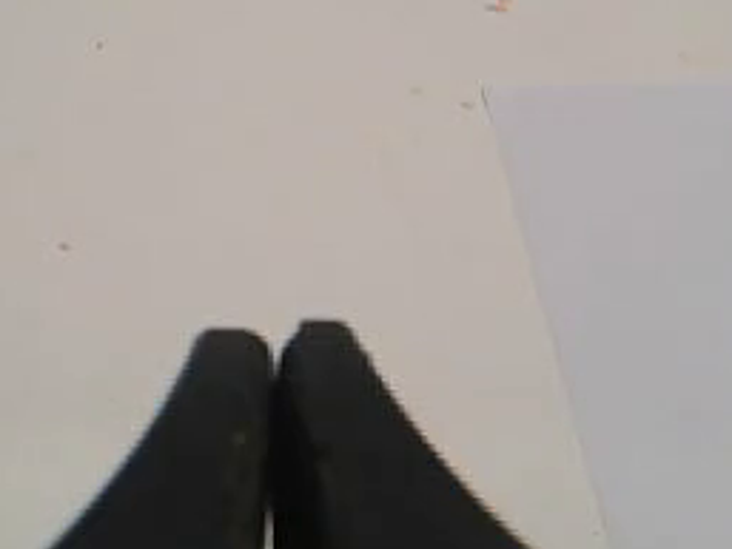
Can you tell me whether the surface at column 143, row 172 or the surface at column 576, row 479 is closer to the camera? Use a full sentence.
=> Of the two, the surface at column 143, row 172 and the surface at column 576, row 479, the one nearest the camera is the surface at column 576, row 479.
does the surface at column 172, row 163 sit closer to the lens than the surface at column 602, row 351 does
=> No
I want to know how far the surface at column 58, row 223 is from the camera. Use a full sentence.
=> The range from the camera to the surface at column 58, row 223 is 0.477 m.
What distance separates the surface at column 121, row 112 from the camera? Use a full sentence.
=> In this image, the depth of the surface at column 121, row 112 is roughly 0.535 m.
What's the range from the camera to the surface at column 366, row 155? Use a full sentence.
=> The distance from the camera to the surface at column 366, row 155 is 0.517 m.
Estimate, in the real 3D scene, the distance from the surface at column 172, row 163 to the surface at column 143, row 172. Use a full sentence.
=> The direct distance between the surface at column 172, row 163 and the surface at column 143, row 172 works out to 0.011 m.
